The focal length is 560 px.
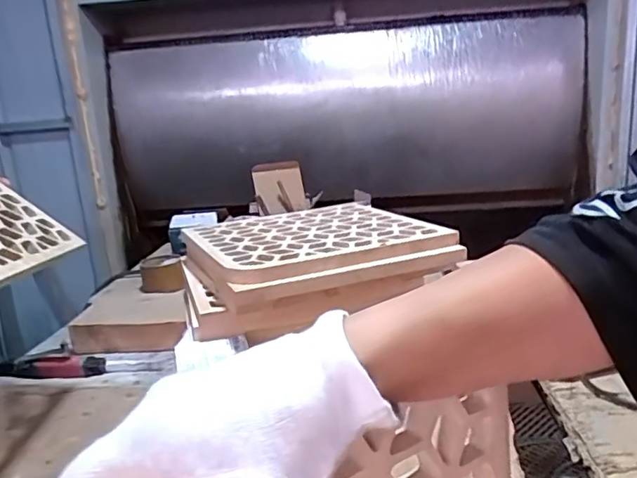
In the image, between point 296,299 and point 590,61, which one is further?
point 590,61

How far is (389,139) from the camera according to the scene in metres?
2.196

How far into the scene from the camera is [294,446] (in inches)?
8.13

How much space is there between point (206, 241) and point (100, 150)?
1.816 m

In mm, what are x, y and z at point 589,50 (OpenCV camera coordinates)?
(914, -633, 1888)

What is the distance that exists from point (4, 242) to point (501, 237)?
2.333 m

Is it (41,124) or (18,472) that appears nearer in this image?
(18,472)

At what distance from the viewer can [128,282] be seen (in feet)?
4.710

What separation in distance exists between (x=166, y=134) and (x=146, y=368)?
193.6cm

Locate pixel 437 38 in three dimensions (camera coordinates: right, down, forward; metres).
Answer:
(0.468, -0.790, 2.206)

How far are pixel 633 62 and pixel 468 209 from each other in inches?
37.52

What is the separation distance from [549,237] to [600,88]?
6.302 ft

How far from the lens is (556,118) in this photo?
2.361 meters

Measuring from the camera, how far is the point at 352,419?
0.705 ft

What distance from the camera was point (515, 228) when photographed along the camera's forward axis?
2.658m

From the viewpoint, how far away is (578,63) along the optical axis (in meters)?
2.345

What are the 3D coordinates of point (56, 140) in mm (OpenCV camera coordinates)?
(-1159, -436, 2480)

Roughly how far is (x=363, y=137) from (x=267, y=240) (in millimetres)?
1550

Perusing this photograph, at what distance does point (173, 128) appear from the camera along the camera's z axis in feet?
8.672

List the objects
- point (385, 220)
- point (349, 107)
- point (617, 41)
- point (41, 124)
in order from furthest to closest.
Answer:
point (41, 124), point (349, 107), point (617, 41), point (385, 220)

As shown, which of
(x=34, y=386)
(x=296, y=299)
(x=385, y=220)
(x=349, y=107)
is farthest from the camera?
(x=349, y=107)

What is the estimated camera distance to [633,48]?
1.834 metres

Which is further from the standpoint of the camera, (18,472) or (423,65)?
(423,65)
